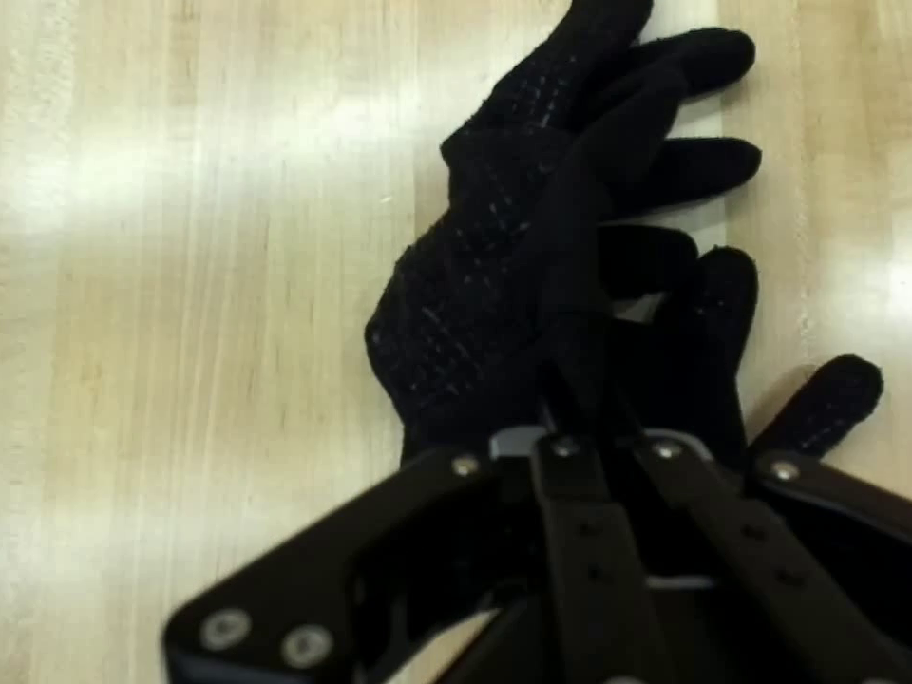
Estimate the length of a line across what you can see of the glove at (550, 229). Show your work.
Real span ≈ 16.4 cm
Edges: (403, 450), (681, 35)
Span in pixels = √((681 - 403)² + (450 - 35)²) = 500 px
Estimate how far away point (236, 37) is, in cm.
26.0
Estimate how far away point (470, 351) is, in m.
0.192
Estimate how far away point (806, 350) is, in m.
0.230
